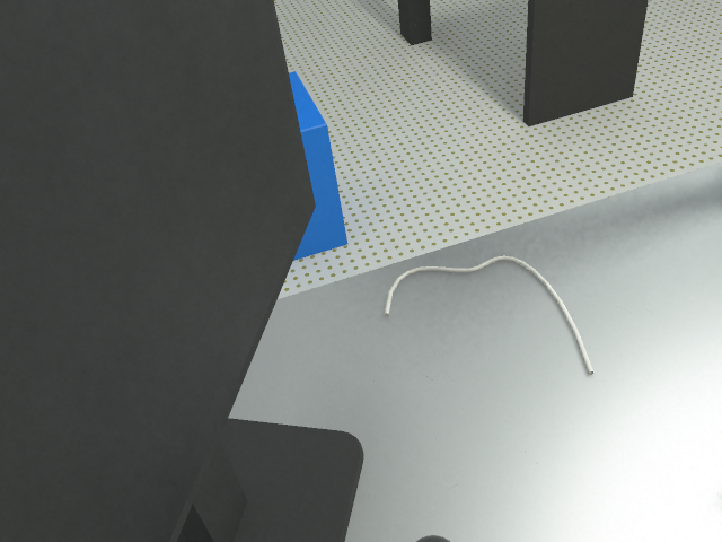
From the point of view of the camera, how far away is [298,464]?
619 millimetres

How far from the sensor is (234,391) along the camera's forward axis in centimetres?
53.2

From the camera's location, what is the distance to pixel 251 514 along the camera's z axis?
1.930 feet

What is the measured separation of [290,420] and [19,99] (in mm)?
440

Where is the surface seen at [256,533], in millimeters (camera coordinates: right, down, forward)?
(-87, 219, 575)

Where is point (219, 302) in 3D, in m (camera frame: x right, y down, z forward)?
(-0.103, 0.022, 0.497)

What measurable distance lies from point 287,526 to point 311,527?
0.021m

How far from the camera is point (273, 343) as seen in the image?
0.745 m

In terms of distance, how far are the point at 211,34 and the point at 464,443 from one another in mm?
405

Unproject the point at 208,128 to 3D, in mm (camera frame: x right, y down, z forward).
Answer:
(-104, -97, 465)

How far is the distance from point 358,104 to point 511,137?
2.260 ft

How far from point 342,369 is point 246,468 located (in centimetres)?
14.2

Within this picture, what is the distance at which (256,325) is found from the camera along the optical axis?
56.9cm

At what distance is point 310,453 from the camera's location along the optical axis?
626mm

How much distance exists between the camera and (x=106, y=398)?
1.204 ft

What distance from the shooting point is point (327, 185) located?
2.057 m

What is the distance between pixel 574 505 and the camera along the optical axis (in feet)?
1.872
